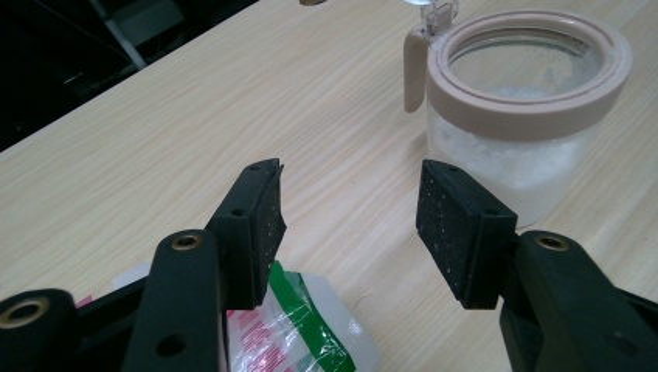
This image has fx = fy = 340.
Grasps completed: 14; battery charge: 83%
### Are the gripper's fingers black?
Yes, the gripper's fingers are black.

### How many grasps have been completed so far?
So far, 14 grasps have been completed.

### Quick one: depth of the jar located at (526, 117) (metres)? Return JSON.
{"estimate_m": 0.129}

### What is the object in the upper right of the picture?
A lidded jar with a handle

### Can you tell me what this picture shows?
A black two-fingered gripper is held open over a light wooden table, with a lidded container of white grains and a partly hidden plastic packet nearby.

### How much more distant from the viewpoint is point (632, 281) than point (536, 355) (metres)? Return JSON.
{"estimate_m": 0.105}

